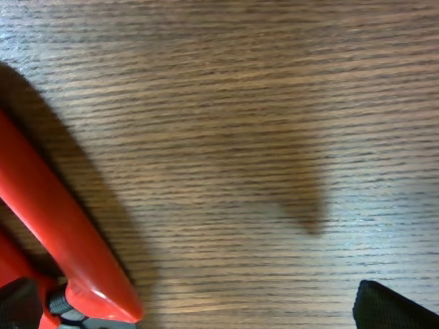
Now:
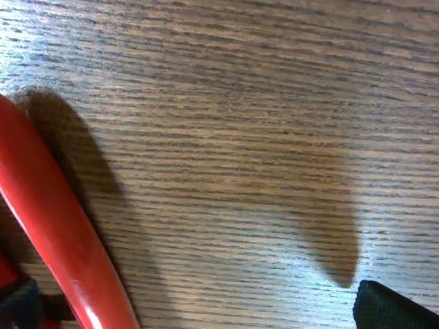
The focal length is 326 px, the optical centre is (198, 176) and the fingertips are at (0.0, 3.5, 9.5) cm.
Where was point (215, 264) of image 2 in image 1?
[179, 210]
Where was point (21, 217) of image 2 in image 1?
out of view
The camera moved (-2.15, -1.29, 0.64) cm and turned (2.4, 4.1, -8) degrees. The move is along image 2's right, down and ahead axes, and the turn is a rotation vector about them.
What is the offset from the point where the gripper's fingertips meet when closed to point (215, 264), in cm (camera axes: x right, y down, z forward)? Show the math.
Same point in image 1: (179, 210)
Lens distortion: small
With the camera's turn undone = (179, 210) rotated by (-2.4, -4.1, 8) degrees = (150, 219)
Parallax in x = 150 - 215 = -65 px
Pixels from centre = 150 - 198 = -48 px
Depth = (focal length * move right - pixels from centre * move ahead) / parallax = (326 * (-2.15) - (-48) * 0.64) / (-65) = (-700.9 - (-30.72)) / (-65) = -670.18 / (-65) = 10.3 cm
Right of the camera = (x - centre x) * depth / focal length = (215 - 198) * 10.3 / 326 = 0.5 cm
Down from the camera = (y - centre y) * depth / focal length = (264 - 176) * 10.3 / 326 = 2.8 cm
From the fingertips = (right, down, depth) - fingertips = (0.5, 2.8, 10.3) - (0.0, 3.5, 9.5) = (0.5, -0.7, 0.8) cm
Between the fingers? maybe
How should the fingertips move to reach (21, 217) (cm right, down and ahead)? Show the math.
Same point in image 1: out of view, so can't triangulate
Depth ~ 7.7 cm
Right of the camera = (x - centre x) * depth / focal length = (21 - 198) * 7.7 / 326 = -4.2 cm
Down from the camera = (y - centre y) * depth / focal length = (217 - 176) * 7.7 / 326 = 1.0 cm
From the fingertips = (right, down, depth) - fingertips = (-4.2, 1.0, 7.7) - (0.0, 3.5, 9.5) = (-4.2, -2.5, -1.8) cm
Between the fingers? no
